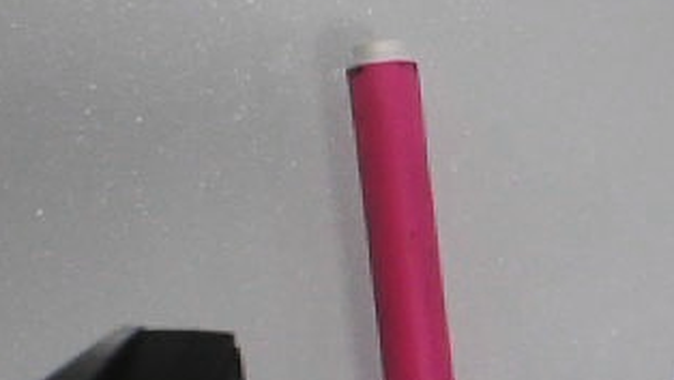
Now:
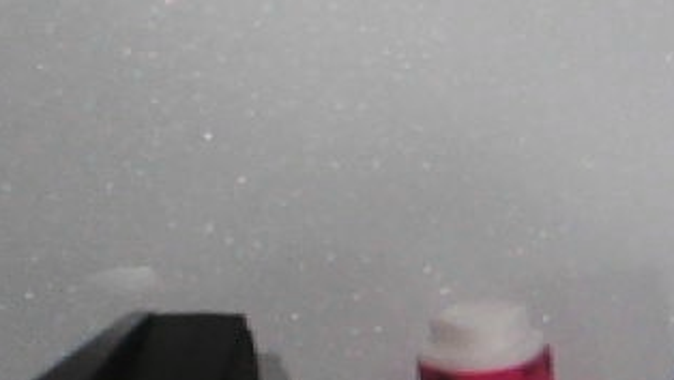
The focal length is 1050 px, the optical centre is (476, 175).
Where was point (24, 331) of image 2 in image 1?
[143, 62]
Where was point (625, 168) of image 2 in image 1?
out of view
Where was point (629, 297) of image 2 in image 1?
[464, 49]
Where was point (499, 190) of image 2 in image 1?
out of view
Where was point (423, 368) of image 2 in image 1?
[351, 66]
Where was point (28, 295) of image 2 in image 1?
[145, 43]
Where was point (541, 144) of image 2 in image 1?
out of view
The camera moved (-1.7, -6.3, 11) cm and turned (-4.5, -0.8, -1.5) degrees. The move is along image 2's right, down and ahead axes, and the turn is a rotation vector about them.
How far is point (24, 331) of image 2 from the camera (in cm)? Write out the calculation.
Same point in image 1: (143, 62)
Lens distortion: small
Without the rotation = (143, 62) rotated by (4.5, 0.8, 1.5) degrees = (159, -30)
Disparity in y = -30 − 331 = -361 px
Pixels from centre = -30 − 175 = -205 px
Depth = (focal length × move down − pixels from centre × move ahead) ÷ disparity = (1050 × (-6.3) − (-205) × 11) ÷ (-361) = (-6615 − (-2255)) ÷ (-361) = -4360 ÷ (-361) = 12.1 cm
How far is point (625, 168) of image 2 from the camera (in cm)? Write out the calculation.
Same point in image 1: out of view, so can't triangulate
Depth ≈ 13.0 cm
